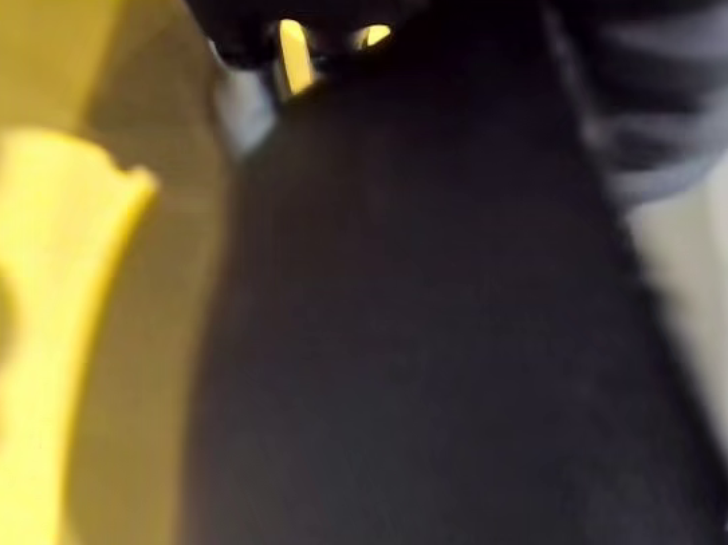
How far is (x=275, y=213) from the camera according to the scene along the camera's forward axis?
0.08m

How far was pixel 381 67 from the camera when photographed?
0.08 m

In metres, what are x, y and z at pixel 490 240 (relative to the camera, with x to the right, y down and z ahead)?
(0.013, -0.003, 0.041)

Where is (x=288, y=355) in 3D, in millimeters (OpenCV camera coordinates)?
(-12, 13, 66)

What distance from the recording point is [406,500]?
0.05 meters

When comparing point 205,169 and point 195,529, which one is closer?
point 195,529

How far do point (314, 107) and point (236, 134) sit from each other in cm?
1.7

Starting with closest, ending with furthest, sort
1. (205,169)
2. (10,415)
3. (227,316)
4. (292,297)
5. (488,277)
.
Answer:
1. (488,277)
2. (292,297)
3. (227,316)
4. (10,415)
5. (205,169)

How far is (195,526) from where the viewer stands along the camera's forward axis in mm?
73

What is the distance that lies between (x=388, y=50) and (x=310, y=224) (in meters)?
0.05

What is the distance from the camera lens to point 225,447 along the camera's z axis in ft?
0.26

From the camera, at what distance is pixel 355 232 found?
0.05 meters

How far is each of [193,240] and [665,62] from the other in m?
0.14

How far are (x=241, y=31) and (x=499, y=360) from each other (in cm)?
6.3

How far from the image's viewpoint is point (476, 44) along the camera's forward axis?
0.05 metres

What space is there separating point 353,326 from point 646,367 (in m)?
0.03

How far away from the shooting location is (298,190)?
70mm

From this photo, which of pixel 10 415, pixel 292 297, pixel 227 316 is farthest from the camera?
pixel 10 415

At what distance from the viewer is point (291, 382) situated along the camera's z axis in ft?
0.21

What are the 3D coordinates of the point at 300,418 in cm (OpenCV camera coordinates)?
(-0.9, 2.1, 6.2)

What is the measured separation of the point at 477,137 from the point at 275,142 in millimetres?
61

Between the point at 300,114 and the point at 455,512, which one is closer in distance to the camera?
the point at 455,512

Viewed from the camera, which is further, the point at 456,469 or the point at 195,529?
the point at 195,529
